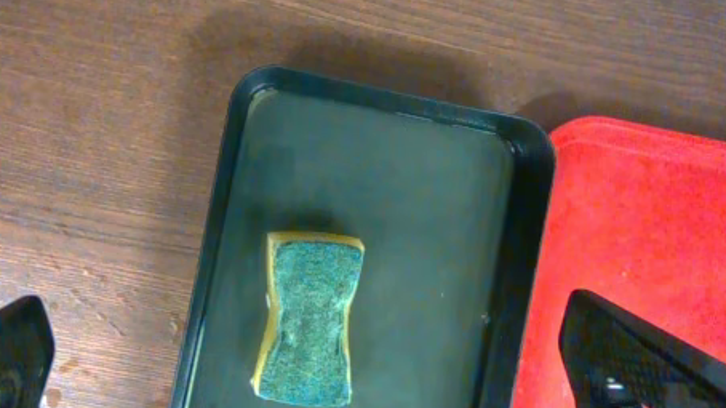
Moving forward 4 inches along where it's aimed, does the hand stay short of the sponge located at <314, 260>?
=> yes
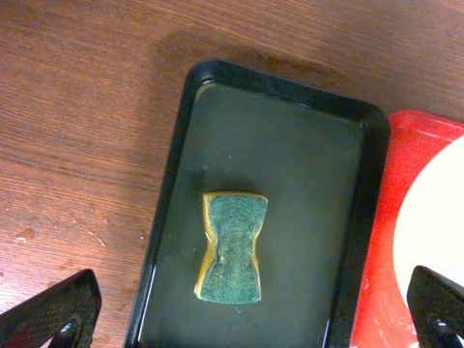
Moving forward 3.5 inches along where it's aimed, does the hand stay short of the sponge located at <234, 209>?
=> yes
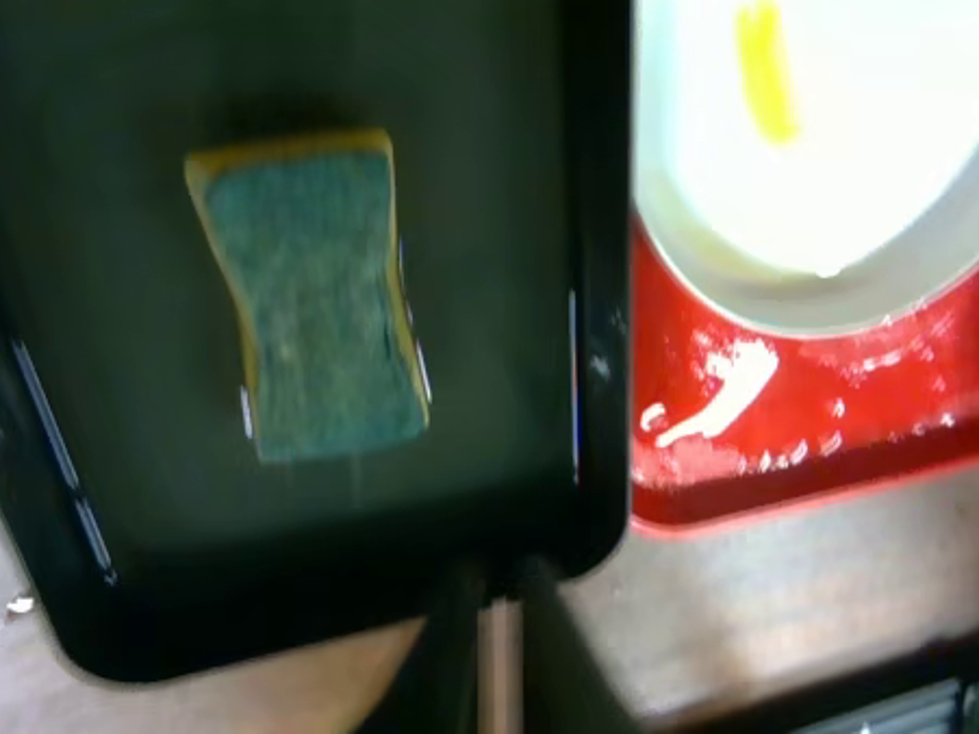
Moving forward 20 inches along where it's aimed, does the hand stay short of the red tray located at <891, 405>?
=> no
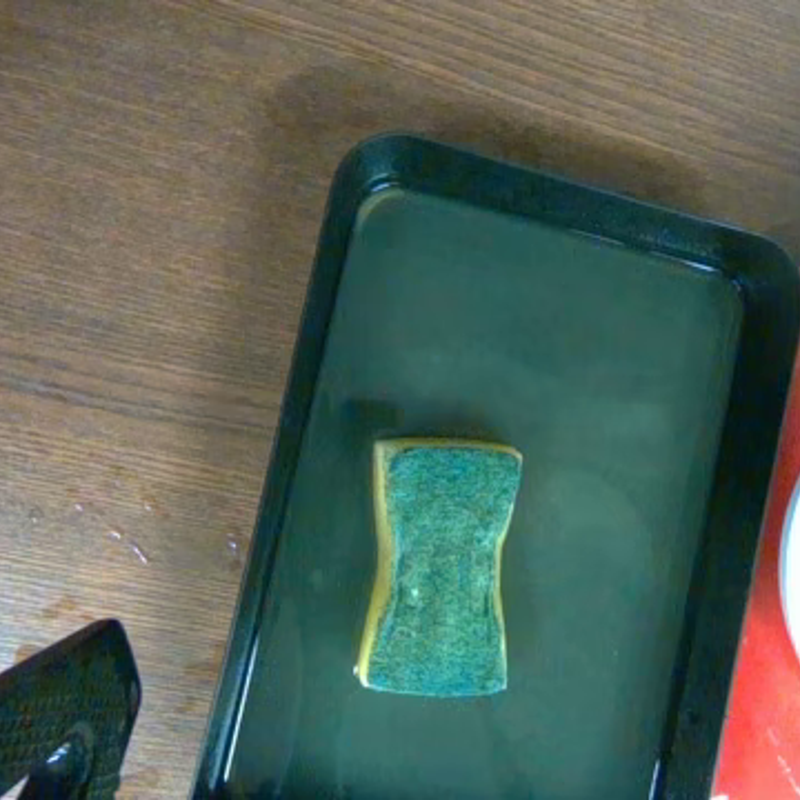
Moving forward 6 inches along where it's aimed, does the hand stay short of the dark green tray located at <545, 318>?
=> yes
